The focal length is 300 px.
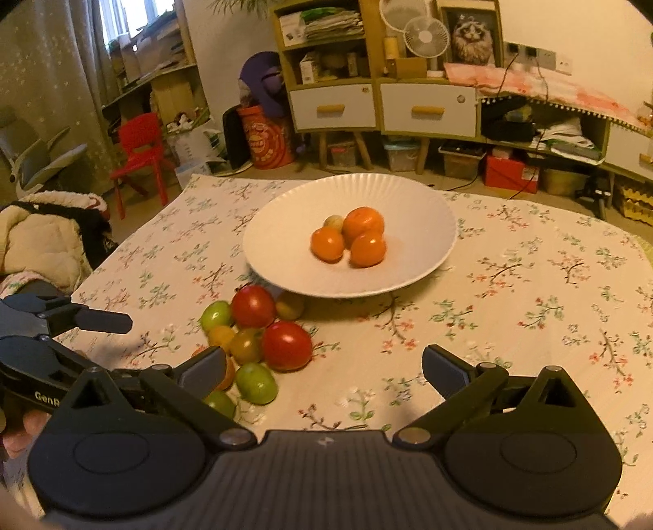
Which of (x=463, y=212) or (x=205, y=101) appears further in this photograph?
(x=205, y=101)

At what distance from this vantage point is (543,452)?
0.039m

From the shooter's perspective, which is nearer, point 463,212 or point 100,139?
point 463,212

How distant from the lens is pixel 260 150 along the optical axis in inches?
54.52

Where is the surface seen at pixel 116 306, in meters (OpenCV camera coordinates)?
(-0.261, 0.035, 0.315)

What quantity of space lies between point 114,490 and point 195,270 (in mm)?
330

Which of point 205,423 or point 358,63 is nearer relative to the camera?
point 205,423

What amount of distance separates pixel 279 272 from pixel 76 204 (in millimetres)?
608

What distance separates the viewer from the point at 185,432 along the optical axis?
51 mm

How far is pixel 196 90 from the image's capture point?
1558 millimetres

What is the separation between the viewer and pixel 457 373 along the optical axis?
102 millimetres

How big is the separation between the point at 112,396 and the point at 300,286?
0.588 feet

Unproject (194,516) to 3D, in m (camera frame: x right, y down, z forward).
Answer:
(-0.019, 0.035, 0.032)

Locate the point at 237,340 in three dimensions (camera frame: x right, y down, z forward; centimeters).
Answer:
(-6.7, 4.8, 22.6)

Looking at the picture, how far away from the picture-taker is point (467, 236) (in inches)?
11.84

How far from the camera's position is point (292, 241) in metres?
0.315

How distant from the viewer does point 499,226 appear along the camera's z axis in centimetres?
30.1

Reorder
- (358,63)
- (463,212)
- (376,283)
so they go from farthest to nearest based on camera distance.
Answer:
(358,63) > (463,212) > (376,283)

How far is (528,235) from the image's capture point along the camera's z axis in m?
0.280

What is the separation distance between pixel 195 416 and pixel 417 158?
1.254 metres

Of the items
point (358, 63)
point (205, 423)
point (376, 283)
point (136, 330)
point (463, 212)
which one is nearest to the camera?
point (205, 423)

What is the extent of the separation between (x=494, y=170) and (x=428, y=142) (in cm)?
28.1

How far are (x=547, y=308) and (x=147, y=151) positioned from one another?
6.017ft
